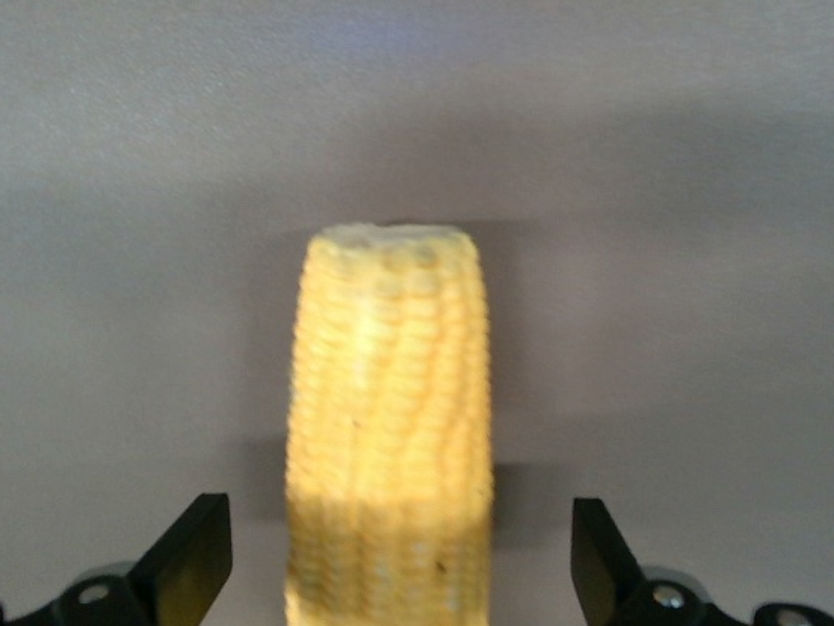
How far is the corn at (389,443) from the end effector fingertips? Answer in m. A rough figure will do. 0.06 m.
